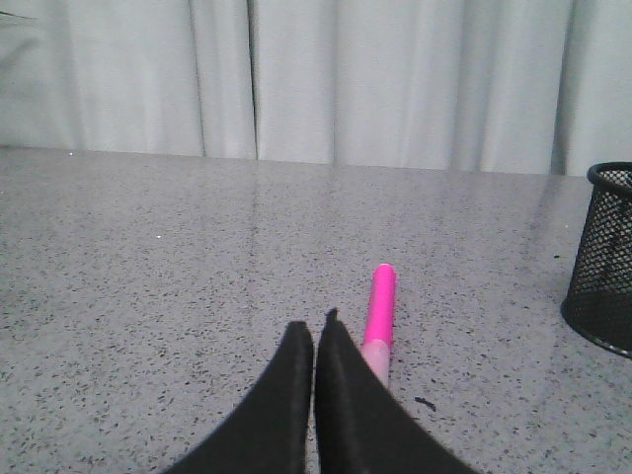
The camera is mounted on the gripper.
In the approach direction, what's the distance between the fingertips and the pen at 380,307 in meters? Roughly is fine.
0.16
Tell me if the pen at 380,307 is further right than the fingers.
yes
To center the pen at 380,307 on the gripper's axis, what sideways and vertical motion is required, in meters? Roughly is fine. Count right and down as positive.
0.04, 0.08
